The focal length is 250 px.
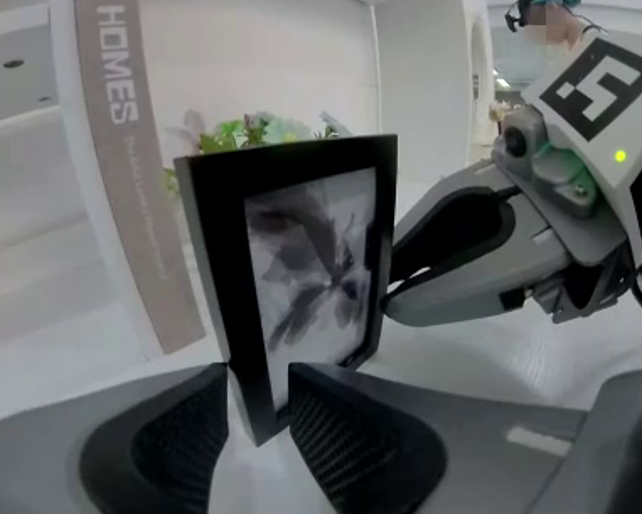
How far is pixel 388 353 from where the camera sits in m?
0.20

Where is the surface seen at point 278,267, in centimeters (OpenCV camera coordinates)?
(-1.7, 0.4, 10.0)

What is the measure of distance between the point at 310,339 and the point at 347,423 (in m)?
0.07

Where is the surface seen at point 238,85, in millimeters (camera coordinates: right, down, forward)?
(-134, -306, 377)

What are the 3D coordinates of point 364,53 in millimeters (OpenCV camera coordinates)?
(141, -534, 572)

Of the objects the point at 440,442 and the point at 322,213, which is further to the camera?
the point at 322,213

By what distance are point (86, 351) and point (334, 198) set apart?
245mm

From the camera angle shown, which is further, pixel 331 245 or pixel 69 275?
pixel 69 275

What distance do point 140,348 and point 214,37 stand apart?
0.47 meters

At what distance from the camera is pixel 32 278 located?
21.7 cm

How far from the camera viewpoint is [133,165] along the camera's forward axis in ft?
0.39

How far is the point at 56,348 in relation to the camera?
0.15 metres

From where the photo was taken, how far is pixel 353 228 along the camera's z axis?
0.423 ft

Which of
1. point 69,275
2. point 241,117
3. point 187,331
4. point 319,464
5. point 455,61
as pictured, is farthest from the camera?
point 455,61

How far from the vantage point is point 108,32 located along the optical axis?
7.9 cm

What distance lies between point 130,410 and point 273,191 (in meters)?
0.09

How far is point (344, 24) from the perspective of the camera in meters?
0.50

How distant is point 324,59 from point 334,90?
2.91 inches

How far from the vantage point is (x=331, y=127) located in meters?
0.21

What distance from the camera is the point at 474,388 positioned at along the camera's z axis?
0.547 ft

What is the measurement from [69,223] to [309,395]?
1.268 feet

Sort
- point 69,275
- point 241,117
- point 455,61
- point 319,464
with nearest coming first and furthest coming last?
point 319,464, point 69,275, point 241,117, point 455,61

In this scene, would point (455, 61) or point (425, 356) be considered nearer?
point (425, 356)
